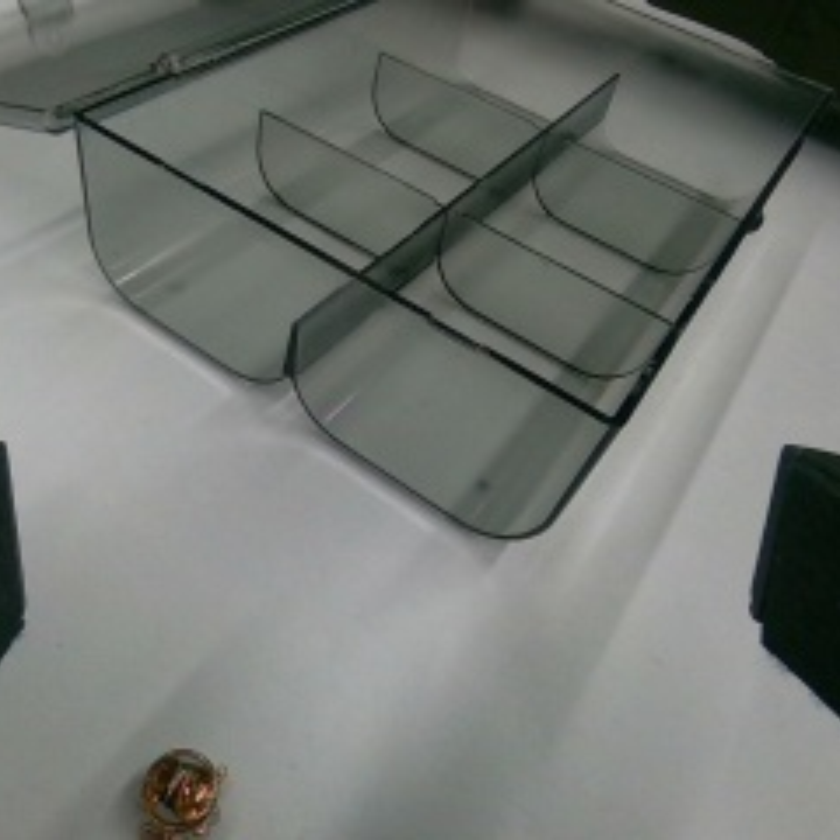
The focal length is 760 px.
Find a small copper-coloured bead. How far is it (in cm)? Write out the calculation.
Location: (180, 789)
Endpoints: (141, 794), (218, 794)
Size in pixels = 218 - 141 = 77 px
Physical size ~ 1.2 cm
Depth = focal length * physical size / size in pixels = 760 * 1.2 / 77 = 11.8 cm
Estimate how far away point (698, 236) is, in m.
0.211
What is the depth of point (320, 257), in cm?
13.4
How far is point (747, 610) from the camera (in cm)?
15.8
